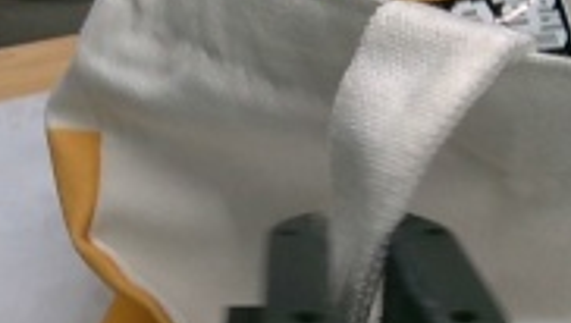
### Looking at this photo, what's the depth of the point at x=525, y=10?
Close to 23 cm.

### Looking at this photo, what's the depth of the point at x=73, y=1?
Close to 179 cm.

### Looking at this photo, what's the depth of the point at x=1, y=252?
Close to 29 cm.

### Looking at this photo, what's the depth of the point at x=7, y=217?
Close to 31 cm.

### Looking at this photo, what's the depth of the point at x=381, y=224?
Close to 9 cm.

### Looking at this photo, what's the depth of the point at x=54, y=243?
Close to 30 cm.

